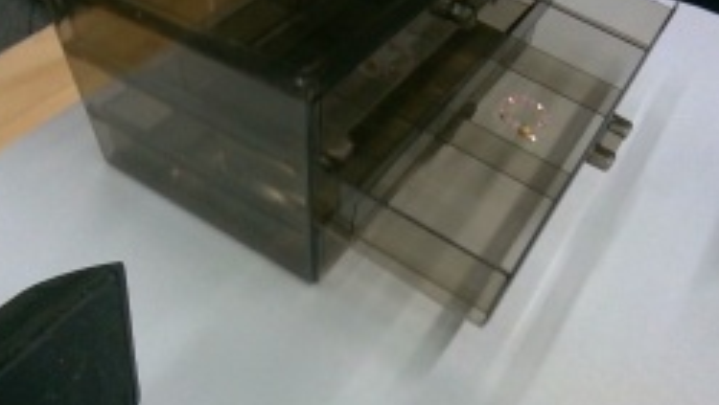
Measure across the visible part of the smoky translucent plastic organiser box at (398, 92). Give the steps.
Actual size ≈ 24.6 cm
Edge pixels: (55, 10), (614, 145)
Apparent size = √((614 - 55)² + (145 - 10)²) = 575 px
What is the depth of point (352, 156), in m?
0.245
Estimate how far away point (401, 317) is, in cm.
27.4
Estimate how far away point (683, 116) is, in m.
0.374
